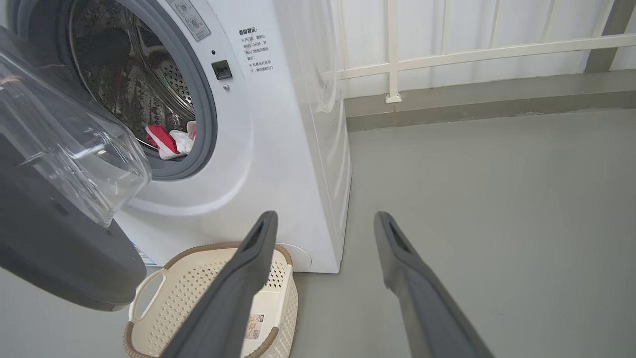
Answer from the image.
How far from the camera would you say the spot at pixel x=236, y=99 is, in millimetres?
342 millimetres
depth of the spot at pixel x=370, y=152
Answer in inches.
36.5 inches
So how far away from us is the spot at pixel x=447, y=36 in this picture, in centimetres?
96.3 centimetres
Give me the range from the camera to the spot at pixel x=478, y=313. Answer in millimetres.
429 millimetres
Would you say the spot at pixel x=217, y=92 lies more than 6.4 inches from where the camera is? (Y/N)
Y
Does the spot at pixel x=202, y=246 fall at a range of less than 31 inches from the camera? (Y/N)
Y
